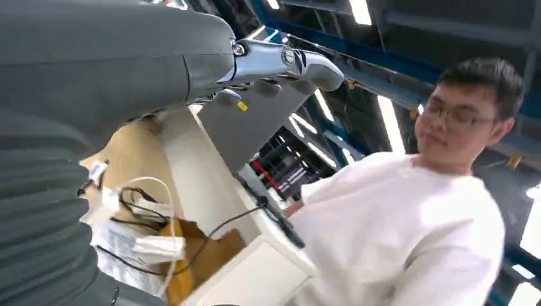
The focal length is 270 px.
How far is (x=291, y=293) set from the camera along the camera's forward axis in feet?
1.90

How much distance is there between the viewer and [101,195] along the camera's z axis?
0.42 metres

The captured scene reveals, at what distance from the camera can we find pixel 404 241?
0.54 meters

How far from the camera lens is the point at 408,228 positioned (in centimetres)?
54.9

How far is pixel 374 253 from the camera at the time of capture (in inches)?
22.22

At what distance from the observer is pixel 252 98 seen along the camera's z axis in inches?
25.30
